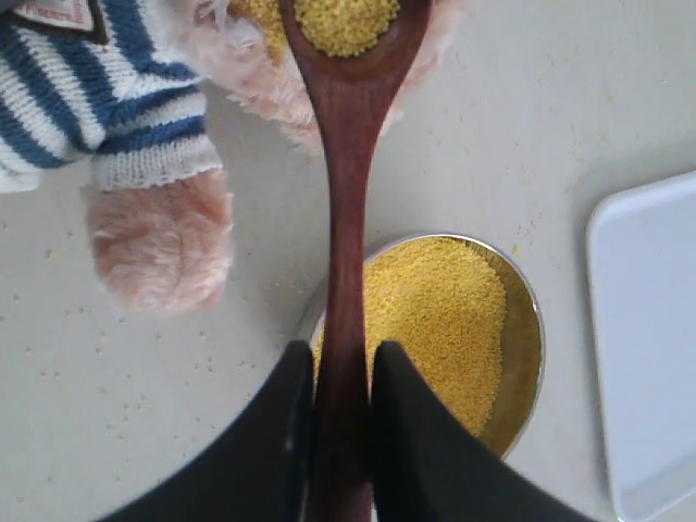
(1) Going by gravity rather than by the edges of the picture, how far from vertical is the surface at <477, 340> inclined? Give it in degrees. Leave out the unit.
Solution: 72
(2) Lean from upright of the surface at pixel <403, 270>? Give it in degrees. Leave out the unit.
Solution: 63
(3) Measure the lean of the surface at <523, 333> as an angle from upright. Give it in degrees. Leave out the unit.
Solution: 17
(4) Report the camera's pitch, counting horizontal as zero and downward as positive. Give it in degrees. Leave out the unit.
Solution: 65
